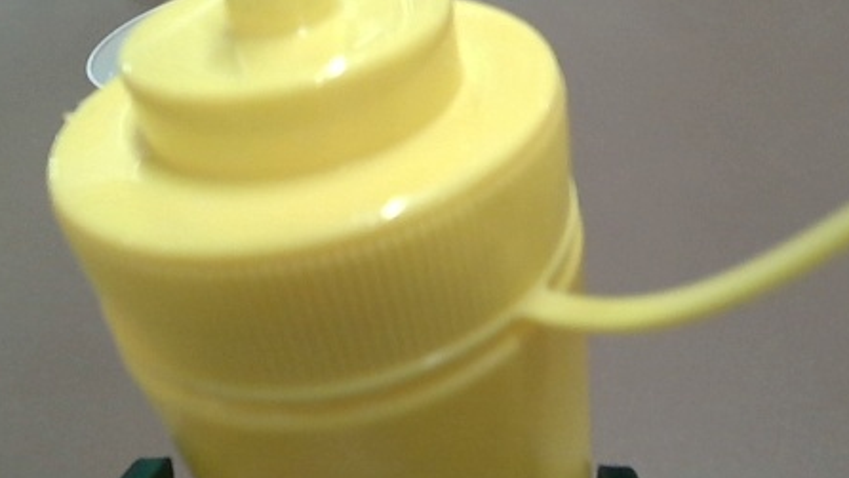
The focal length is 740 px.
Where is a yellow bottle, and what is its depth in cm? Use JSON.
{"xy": [315, 200], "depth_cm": 6.7}
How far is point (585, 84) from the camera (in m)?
0.416
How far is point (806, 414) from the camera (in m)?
0.227
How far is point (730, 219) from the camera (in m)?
0.306
